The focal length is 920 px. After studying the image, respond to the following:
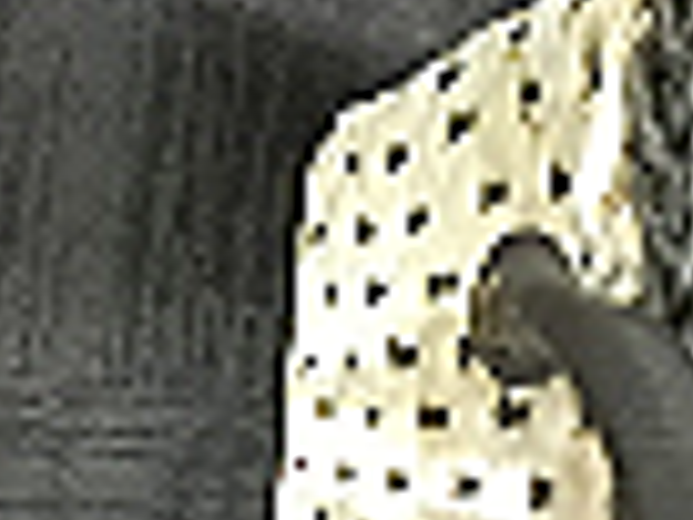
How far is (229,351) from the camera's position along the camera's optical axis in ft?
1.377

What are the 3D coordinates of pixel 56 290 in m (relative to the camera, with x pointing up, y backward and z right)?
(-0.013, -0.391, -0.115)

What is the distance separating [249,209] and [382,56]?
104mm

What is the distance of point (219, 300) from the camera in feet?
1.375

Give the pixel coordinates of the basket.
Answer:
[433,504]

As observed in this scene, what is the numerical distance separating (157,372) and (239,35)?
0.503ft

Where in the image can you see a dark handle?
(667,474)

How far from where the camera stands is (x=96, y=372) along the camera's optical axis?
15.62 inches

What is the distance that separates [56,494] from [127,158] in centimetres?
14.2

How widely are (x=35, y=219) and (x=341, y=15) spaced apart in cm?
16.9

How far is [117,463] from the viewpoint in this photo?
1.305 ft

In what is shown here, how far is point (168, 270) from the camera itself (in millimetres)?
411

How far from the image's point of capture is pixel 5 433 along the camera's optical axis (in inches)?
15.00

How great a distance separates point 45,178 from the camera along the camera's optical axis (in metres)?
0.392

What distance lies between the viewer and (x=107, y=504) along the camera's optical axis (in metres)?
0.395

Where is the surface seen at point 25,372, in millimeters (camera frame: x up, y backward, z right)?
(-46, -385, -126)
